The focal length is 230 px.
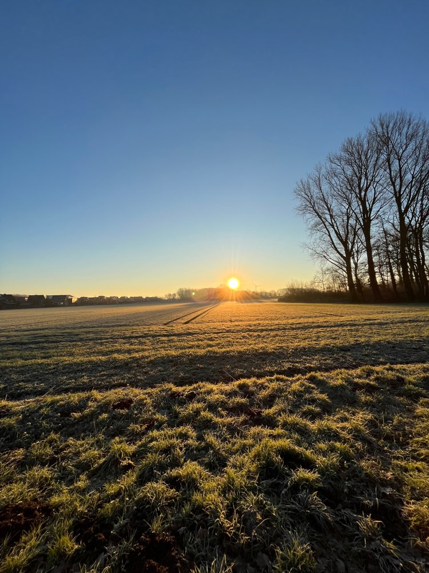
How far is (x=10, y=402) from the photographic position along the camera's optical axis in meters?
4.45

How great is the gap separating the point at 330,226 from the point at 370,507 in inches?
1556

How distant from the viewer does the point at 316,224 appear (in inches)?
1467

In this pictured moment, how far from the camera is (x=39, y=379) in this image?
5.89 meters

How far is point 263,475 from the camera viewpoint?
8.13 ft

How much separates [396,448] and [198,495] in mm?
2442

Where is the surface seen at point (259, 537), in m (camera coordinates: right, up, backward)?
(0.36, -1.96, -1.83)

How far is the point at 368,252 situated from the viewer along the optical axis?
32125 mm

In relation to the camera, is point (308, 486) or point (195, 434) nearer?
point (308, 486)

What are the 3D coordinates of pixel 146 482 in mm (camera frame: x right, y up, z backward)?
(-711, -2050, -2449)

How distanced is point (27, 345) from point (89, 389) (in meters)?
8.16

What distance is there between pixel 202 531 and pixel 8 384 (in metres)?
5.95

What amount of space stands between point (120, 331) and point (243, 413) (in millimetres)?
11565

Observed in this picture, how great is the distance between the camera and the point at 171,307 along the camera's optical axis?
160 ft

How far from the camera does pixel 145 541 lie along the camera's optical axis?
1821 mm

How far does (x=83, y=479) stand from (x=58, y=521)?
1.62 feet

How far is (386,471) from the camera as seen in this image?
8.05ft

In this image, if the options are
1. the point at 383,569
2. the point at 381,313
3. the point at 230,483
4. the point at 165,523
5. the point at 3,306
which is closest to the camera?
the point at 383,569

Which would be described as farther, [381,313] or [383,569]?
[381,313]

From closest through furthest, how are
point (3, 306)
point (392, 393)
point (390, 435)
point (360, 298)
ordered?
1. point (390, 435)
2. point (392, 393)
3. point (360, 298)
4. point (3, 306)

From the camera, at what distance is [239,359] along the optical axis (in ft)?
23.0

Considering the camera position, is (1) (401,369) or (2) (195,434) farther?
(1) (401,369)

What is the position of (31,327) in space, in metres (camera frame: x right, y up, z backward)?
(-14.37, -3.22, -18.36)
